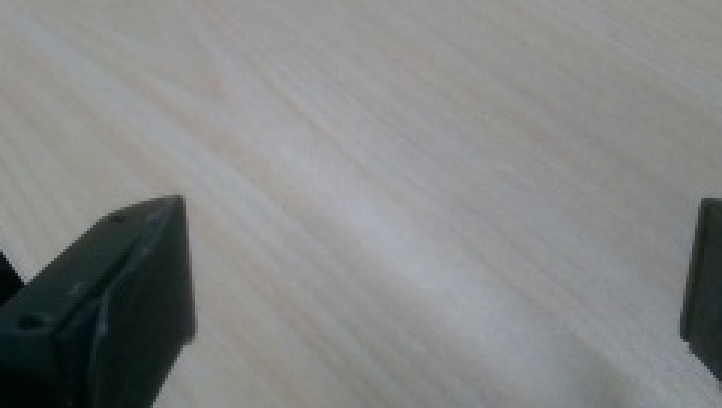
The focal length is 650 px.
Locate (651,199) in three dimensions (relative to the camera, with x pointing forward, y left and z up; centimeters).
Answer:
(14.4, -6.5, 0.1)

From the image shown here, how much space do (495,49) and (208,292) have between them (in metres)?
0.094

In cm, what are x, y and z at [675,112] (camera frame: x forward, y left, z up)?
(15.3, -7.5, 2.2)

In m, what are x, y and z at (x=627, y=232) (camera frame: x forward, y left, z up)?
(0.141, -0.058, -0.006)

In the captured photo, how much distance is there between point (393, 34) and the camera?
174 millimetres

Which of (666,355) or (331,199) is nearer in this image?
(666,355)

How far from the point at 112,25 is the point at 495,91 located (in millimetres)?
111

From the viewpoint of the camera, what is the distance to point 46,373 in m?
0.064

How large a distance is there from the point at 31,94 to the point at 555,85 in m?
0.140

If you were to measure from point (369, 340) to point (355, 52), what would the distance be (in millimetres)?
78

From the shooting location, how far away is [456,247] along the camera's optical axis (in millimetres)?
144

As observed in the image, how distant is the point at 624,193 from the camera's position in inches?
5.71

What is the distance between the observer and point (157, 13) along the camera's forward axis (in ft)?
0.616

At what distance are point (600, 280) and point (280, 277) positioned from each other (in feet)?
0.227

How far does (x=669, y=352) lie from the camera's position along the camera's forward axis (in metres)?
0.129

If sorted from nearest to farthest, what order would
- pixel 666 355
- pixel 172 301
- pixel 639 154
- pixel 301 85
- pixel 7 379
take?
pixel 7 379, pixel 172 301, pixel 666 355, pixel 639 154, pixel 301 85

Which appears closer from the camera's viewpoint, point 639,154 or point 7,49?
point 639,154

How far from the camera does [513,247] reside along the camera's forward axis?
142 millimetres

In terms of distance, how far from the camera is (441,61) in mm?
168

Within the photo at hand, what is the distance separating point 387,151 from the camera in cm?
15.7

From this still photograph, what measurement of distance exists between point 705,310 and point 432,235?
0.064 metres

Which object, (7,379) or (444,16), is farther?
(444,16)

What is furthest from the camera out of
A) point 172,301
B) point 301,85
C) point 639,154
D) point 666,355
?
point 301,85
